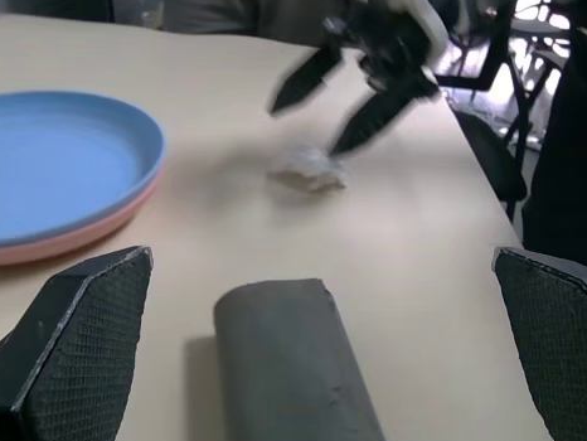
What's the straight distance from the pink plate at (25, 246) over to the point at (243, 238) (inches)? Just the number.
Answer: 5.0
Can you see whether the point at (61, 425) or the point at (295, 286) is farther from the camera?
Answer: point at (295, 286)
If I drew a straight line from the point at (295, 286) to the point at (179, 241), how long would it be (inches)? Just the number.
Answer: 4.1
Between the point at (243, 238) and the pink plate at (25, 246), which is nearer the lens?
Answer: pink plate at (25, 246)
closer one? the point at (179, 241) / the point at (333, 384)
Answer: point at (333, 384)
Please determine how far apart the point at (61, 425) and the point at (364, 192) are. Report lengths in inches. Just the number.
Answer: 13.2
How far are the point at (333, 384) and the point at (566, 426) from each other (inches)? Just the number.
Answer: 4.8
